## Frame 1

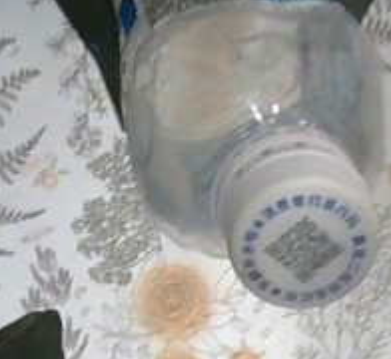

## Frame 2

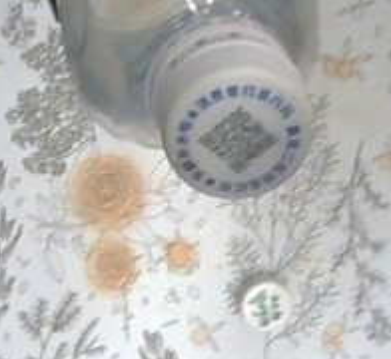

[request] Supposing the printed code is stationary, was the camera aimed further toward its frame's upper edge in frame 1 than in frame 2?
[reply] yes
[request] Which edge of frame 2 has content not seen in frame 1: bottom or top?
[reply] bottom
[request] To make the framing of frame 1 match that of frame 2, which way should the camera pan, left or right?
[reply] right
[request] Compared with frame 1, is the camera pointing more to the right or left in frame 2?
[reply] right
